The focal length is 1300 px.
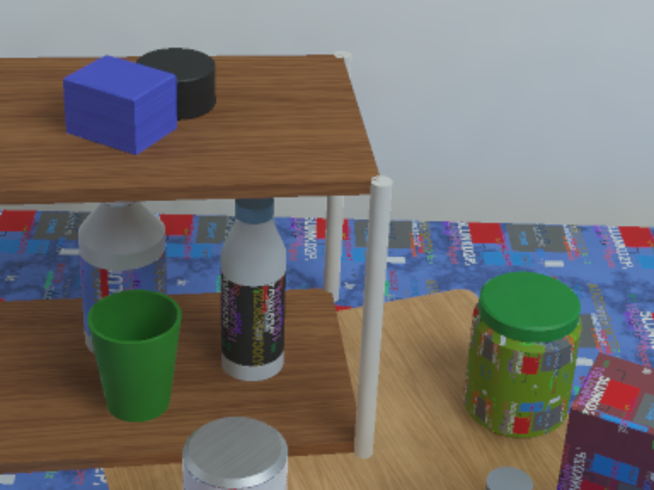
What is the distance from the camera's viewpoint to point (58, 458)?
979 mm

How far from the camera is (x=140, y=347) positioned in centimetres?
96.6

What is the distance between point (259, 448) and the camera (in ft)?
2.720

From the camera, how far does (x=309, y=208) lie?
1346 millimetres

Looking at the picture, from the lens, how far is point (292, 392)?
1053mm

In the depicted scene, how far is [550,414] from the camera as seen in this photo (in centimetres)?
101.7

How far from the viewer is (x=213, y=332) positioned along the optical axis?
3.661ft

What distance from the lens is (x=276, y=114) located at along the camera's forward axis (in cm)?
95.8

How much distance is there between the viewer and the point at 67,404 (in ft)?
3.384
